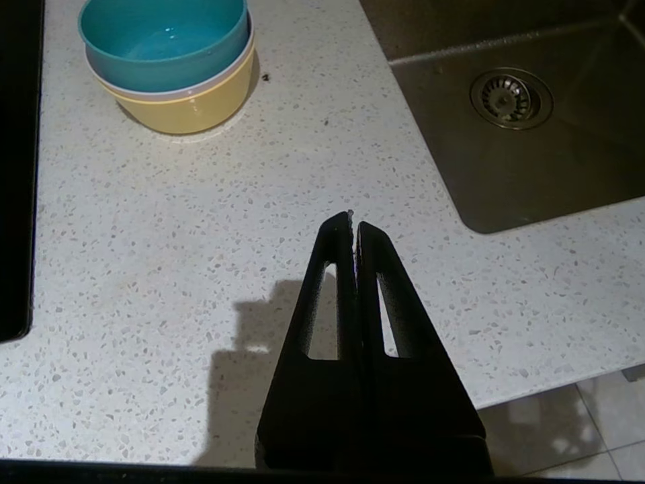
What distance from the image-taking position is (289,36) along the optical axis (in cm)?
36.8

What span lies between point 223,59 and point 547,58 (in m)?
0.568

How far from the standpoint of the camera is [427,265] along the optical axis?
0.894 feet

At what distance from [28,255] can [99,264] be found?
0.049 metres

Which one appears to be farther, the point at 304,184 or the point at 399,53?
the point at 399,53

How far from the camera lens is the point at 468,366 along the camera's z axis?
24.8 centimetres

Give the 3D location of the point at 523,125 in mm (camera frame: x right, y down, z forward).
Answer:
(272, -158, 601)

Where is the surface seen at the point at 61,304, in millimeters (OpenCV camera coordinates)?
(-168, 40, 272)

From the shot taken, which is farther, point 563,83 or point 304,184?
point 563,83

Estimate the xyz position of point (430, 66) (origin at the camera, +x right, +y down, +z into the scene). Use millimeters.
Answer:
(158, -258, 651)

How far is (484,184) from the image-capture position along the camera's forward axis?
0.559 meters

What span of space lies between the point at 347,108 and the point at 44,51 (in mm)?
274

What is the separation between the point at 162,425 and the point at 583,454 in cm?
97.9

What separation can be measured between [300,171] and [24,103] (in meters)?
0.236

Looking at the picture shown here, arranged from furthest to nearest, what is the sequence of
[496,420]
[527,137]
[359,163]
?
[496,420] > [527,137] > [359,163]

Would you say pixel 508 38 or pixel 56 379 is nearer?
pixel 56 379

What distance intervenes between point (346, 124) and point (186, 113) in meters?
0.116

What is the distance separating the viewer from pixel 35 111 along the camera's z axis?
0.341 meters

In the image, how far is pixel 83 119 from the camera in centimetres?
34.0

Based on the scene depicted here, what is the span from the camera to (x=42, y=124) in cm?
33.8

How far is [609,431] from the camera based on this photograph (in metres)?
0.918

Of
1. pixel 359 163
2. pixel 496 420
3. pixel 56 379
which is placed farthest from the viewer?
pixel 496 420

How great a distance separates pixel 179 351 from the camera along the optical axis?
0.259m
